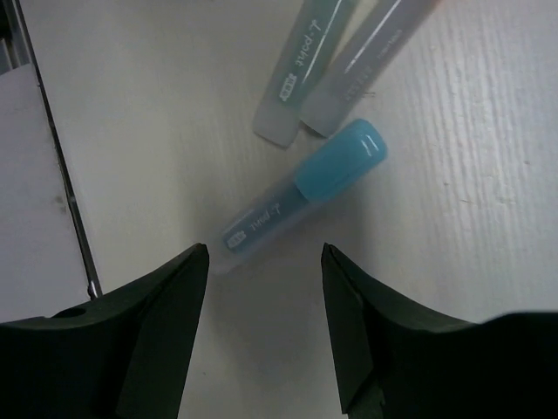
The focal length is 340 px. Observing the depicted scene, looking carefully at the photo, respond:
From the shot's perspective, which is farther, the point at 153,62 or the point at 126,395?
the point at 153,62

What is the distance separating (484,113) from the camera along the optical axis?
0.505 ft

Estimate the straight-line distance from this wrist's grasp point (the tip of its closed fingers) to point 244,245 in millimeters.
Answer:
43

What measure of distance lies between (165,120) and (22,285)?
0.17 metres

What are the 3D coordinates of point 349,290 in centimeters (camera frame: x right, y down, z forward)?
(2.0, 2.1, 9.7)

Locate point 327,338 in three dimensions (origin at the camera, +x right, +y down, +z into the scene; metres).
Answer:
(0.028, 0.072, 0.198)

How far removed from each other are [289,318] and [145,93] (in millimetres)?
160

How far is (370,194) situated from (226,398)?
0.546ft

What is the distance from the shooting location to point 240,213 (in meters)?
0.20

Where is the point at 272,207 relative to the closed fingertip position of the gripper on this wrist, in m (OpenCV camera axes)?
(0.003, -0.020, 0.029)

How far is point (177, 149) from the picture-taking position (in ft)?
0.67

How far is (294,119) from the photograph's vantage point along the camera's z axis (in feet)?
0.56

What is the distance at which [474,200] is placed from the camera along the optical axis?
0.16m

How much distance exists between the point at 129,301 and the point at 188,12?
16.9 centimetres

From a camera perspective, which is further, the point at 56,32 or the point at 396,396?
the point at 56,32

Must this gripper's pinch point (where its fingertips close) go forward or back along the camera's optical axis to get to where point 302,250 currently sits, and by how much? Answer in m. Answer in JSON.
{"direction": "forward", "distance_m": 0.043}

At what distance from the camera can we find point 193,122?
0.20 metres

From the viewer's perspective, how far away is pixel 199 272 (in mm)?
133

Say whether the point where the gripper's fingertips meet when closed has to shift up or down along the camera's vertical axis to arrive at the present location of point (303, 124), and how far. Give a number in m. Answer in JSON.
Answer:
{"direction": "up", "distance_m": 0.064}

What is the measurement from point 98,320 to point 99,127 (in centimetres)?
18.9

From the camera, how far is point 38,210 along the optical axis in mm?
238

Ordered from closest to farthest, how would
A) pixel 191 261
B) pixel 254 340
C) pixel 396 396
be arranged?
pixel 396 396, pixel 191 261, pixel 254 340

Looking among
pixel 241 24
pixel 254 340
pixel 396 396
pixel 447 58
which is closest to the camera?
pixel 396 396

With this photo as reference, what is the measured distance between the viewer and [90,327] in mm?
59

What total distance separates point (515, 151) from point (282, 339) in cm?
15.8

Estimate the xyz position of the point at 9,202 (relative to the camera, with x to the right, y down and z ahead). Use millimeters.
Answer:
(-195, -9, 244)

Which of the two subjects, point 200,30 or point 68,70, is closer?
point 200,30
